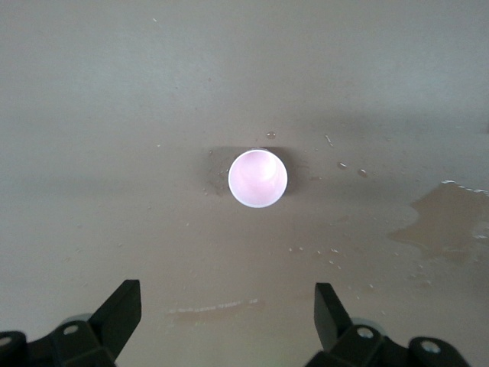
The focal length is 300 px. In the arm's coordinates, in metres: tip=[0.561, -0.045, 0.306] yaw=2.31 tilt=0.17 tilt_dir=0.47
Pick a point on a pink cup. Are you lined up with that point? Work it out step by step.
Pink cup: at (257, 179)
Spot straight below the gripper: (248, 180)
Error right in the picture ≈ 0.012 m
Error up in the picture ≈ 0.001 m
Picture right, in the arm's axes = (cos(yaw), sin(yaw)) = (cos(2.31), sin(2.31)) = (-0.674, 0.739)
Picture up, in the arm's axes = (-sin(yaw), cos(yaw)) = (-0.739, -0.674)
Move = error right × picture right + error up × picture up = 0.012 × (-0.674, 0.739) + 0.001 × (-0.739, -0.674) = (-0.009, 0.008) m
Target = tip + move = (0.561, -0.045) + (-0.009, 0.008) = (0.552, -0.037) m
Length of the move = √((-0.009)² + 0.008²) = 0.012 m
Lined up (within 0.02 m)? 0.012 < 0.02, so yes
